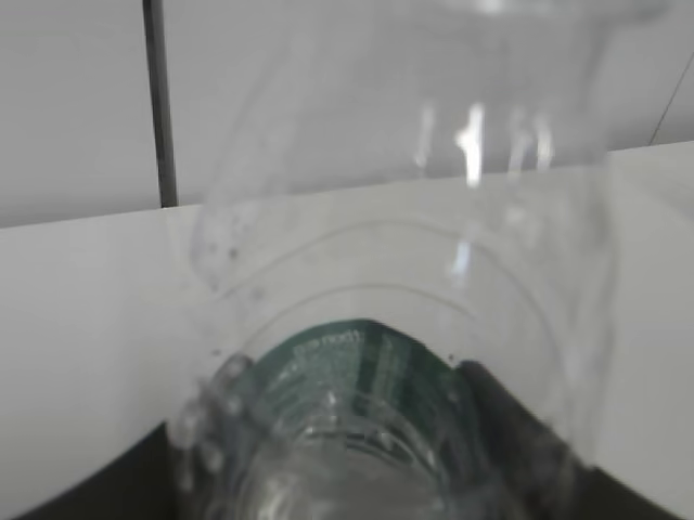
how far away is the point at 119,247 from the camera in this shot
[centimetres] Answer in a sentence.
The estimated depth of the point at 119,247 from the camera is 25.0 cm.

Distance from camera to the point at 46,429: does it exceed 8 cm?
Yes.

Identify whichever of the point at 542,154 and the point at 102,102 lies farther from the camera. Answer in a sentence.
Of the point at 542,154 and the point at 102,102, the one farther from the camera is the point at 542,154.

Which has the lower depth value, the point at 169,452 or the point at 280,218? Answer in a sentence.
From the camera's viewpoint, the closer of the point at 169,452 and the point at 280,218 is the point at 169,452.

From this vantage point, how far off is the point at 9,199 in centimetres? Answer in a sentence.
Relative to the camera, the point at 9,199 sits at a depth of 25.8 cm.

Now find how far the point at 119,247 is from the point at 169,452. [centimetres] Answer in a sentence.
The distance separating the point at 169,452 and the point at 119,247 is roughly 19.1 cm.

